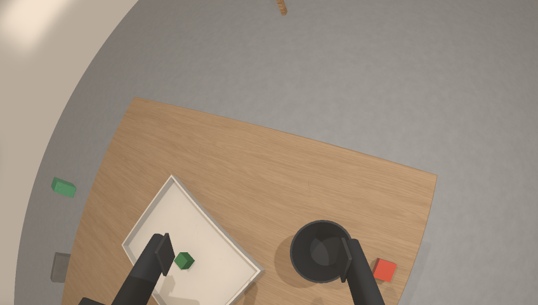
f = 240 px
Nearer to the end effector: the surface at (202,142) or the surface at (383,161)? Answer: Closest is the surface at (383,161).
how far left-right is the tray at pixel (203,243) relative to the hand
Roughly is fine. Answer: I'd say 5 inches left.
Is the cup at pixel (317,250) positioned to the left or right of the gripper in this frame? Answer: Right!
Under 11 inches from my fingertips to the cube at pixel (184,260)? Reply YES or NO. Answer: NO
